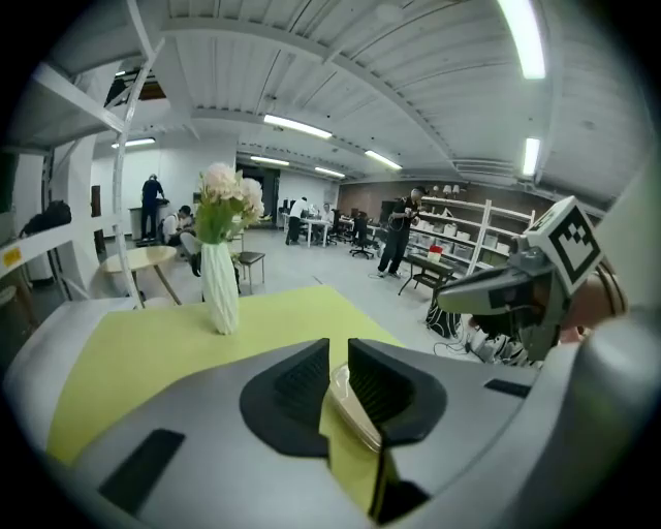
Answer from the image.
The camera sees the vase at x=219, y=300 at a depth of 0.27 m.
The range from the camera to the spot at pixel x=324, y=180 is 5.34 m.
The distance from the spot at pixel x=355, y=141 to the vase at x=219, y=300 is 4.23 m.
